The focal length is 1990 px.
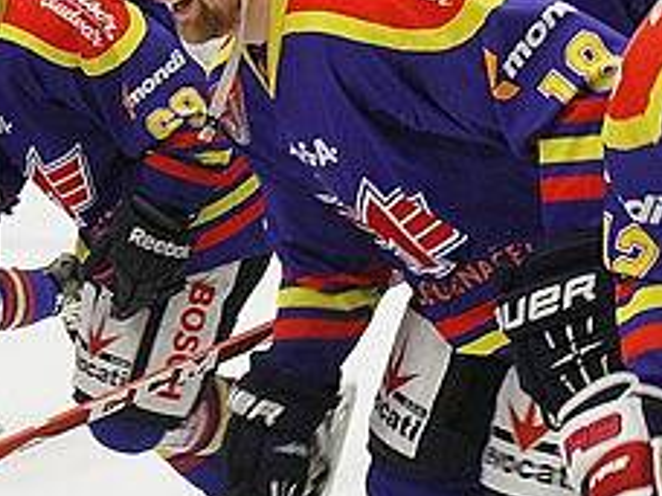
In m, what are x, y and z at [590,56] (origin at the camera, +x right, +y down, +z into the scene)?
(0.28, -0.21, 2.18)

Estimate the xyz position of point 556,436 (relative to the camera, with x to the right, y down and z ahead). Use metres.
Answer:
(0.27, 0.23, 2.38)

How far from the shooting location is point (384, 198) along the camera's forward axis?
2.34 m

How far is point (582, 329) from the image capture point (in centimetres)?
201

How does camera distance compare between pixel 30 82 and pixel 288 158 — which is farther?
pixel 30 82

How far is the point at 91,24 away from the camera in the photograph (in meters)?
3.48

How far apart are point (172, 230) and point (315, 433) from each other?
36.0 inches

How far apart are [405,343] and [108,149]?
1145mm

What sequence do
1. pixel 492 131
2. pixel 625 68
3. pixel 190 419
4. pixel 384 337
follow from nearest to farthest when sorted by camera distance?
pixel 625 68
pixel 492 131
pixel 190 419
pixel 384 337

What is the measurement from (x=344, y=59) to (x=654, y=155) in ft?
2.22

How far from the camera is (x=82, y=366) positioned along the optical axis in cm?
360

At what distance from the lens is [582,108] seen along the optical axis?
7.01ft

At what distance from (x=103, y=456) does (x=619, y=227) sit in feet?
9.37

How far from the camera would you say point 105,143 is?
359 cm

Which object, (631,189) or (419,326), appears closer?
(631,189)

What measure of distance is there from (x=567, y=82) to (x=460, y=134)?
0.61 feet

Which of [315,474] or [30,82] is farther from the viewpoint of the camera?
[30,82]

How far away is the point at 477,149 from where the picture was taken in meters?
2.34

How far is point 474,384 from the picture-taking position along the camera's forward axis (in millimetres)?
2524

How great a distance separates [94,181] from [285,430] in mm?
1174

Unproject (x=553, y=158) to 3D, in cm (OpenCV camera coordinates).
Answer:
(24, -10, 213)

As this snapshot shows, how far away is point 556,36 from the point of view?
2196mm

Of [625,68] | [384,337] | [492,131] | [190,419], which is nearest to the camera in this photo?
[625,68]
